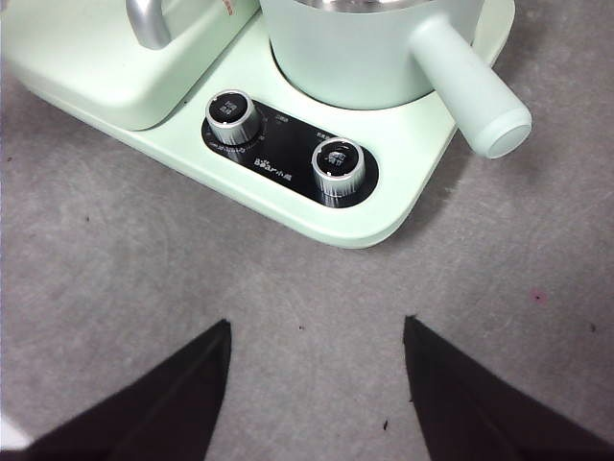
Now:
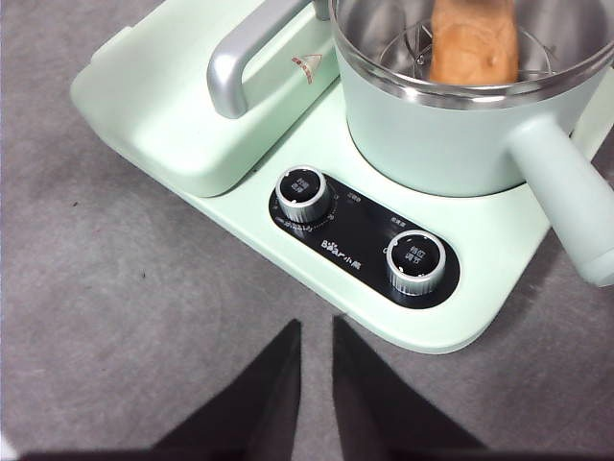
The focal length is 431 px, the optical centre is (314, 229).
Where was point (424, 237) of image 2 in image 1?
[344, 142]
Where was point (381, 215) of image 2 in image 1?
[307, 132]
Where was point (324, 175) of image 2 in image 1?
[252, 99]
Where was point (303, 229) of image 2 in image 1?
[236, 150]
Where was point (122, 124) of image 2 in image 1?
[46, 64]
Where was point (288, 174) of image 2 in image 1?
[216, 98]
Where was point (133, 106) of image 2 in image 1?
[56, 46]
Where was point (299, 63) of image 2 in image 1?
out of view
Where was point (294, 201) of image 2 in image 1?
[224, 122]
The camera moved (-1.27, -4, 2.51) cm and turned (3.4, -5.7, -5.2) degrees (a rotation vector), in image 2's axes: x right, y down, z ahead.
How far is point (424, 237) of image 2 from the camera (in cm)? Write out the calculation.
In image 1: (344, 142)
Lens distortion: small
Without the rotation = (344, 142) rotated by (-3.4, 5.7, 5.2) degrees = (394, 172)
Parallax in y = 172 - 237 = -65 px
Pixels from centre = 172 - 229 = -57 px
Depth = (focal length * move down - pixels from centre * move ahead) / parallax = (431 * (-4) - (-57) * 2.51) / (-65) = (-1724 - (-143.07)) / (-65) = -1580.93 / (-65) = 24.3 cm
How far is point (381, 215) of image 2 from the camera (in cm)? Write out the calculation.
In image 1: (307, 132)
Lens distortion: small
Without the rotation = (307, 132) rotated by (-3.4, 5.7, 5.2) degrees = (357, 160)
Parallax in y = 160 - 215 = -55 px
Pixels from centre = 160 - 229 = -69 px
Depth = (focal length * move down - pixels from centre * move ahead) / parallax = (431 * (-4) - (-69) * 2.51) / (-55) = (-1724 - (-173.19)) / (-55) = -1550.81 / (-55) = 28.2 cm
